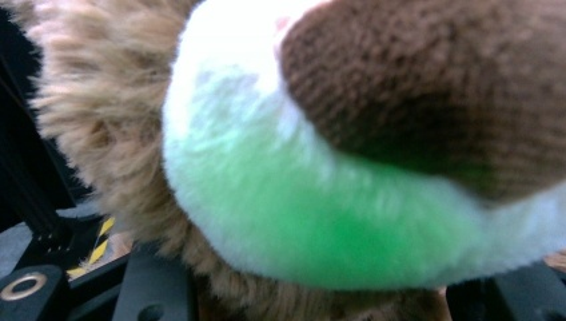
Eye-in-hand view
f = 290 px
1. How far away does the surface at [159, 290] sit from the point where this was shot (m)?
Approximately 0.07 meters.
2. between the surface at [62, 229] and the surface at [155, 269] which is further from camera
The surface at [62, 229].
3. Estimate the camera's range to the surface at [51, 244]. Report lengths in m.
Approximately 1.25 meters.
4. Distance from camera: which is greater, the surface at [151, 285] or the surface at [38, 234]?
The surface at [38, 234].
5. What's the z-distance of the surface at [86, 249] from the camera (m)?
Approximately 1.26 meters.
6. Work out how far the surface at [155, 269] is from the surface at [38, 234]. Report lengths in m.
Approximately 1.58 meters.
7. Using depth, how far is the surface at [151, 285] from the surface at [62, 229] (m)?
Approximately 1.56 meters.
